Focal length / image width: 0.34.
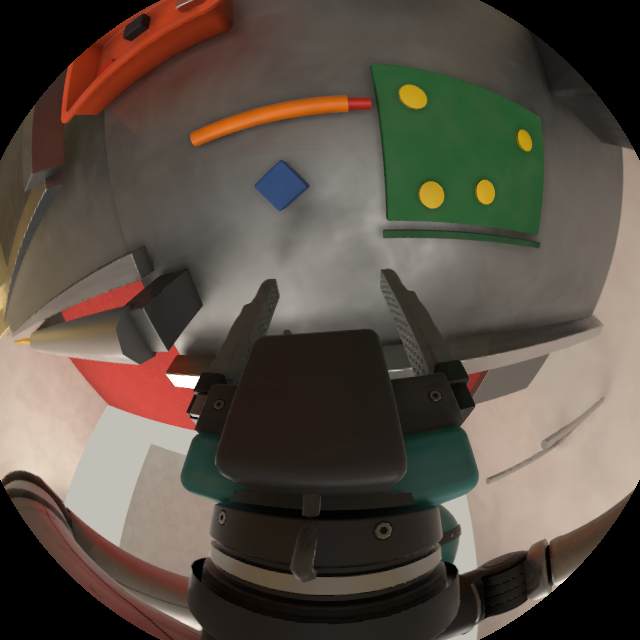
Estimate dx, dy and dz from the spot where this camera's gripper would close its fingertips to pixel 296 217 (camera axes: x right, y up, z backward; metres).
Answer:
(-0.027, 0.060, -0.006)

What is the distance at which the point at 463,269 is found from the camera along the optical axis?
191 mm

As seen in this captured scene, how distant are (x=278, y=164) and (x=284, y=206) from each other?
3.4 cm

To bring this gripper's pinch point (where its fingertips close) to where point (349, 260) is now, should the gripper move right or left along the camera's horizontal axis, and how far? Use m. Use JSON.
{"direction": "right", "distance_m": 0.021}

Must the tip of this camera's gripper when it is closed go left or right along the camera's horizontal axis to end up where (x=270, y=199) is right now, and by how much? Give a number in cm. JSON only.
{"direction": "left", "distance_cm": 4.4}

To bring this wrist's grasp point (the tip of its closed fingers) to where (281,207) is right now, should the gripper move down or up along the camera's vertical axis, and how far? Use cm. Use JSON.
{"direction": "up", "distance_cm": 5.5}

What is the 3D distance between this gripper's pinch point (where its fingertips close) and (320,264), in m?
0.040

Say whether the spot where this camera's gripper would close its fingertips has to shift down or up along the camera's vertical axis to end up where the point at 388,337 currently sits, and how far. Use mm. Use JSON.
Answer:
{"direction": "down", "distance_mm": 50}

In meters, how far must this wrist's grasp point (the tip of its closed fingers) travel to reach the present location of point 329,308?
0.063

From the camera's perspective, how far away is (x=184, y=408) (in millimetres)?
2129

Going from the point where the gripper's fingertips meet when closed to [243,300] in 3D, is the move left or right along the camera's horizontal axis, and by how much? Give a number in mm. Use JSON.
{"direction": "left", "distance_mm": 90}

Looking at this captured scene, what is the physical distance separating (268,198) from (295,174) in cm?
2.7

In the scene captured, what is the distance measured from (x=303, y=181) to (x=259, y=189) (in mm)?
33

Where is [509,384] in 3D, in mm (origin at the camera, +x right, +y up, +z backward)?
(1096, -373, -866)

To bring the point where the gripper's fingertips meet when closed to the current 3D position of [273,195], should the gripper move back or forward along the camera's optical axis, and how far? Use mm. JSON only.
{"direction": "back", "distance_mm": 26}

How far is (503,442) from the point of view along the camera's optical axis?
109.6cm

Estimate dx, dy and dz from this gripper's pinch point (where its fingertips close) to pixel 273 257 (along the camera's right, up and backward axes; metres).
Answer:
(-0.051, 0.030, -0.029)

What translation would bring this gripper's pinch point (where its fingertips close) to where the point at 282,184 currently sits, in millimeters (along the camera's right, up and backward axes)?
(-34, 70, 31)

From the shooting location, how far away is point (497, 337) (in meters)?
0.224

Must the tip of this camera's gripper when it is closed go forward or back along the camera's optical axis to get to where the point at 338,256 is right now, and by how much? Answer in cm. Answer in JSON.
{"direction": "forward", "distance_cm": 2.7}
